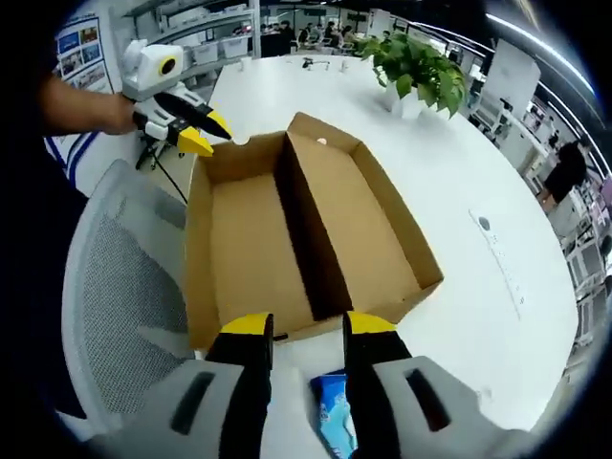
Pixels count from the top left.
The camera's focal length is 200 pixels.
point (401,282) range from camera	23.2 cm
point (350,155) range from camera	39.0 cm
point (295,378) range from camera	19.6 cm
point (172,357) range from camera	18.8 cm
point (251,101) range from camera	58.9 cm
